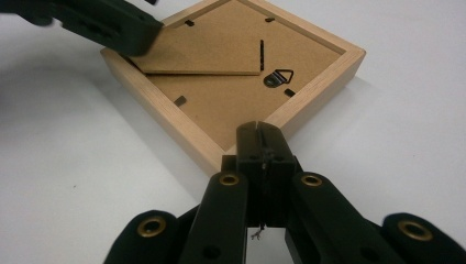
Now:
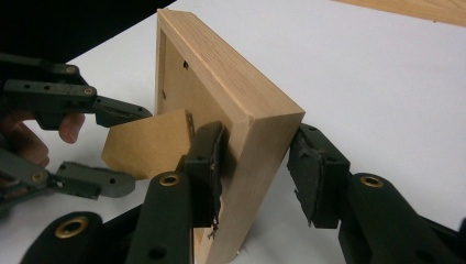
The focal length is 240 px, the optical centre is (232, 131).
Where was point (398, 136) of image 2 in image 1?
[382, 74]
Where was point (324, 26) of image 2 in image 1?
out of view
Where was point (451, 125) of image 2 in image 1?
[427, 67]
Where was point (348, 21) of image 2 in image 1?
out of view
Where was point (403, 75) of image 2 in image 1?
[381, 22]
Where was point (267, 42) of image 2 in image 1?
out of view
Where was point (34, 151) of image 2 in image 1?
out of view
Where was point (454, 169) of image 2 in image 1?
[434, 104]
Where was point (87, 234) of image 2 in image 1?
on the gripper
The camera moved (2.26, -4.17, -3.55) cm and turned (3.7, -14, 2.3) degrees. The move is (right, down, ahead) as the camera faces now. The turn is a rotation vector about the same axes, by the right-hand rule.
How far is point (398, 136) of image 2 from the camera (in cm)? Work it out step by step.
In image 1: (382, 74)
Lens distortion: small
With the camera's turn undone = (382, 74) rotated by (-3.7, 14, -2.3) degrees = (474, 71)
Shift in x = 474 - 398 = 76 px
Pixels from centre = 474 - 232 = 242 px
Depth = (focal length × move right - pixels from centre × move ahead) / shift = (240 × 2.26 - 242 × (-3.55)) / 76 = (542.4 - (-859.1)) / 76 = 1401.5 / 76 = 18.4 cm
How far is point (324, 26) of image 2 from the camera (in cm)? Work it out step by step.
In image 1: out of view, so can't triangulate
Depth ≈ 29.6 cm
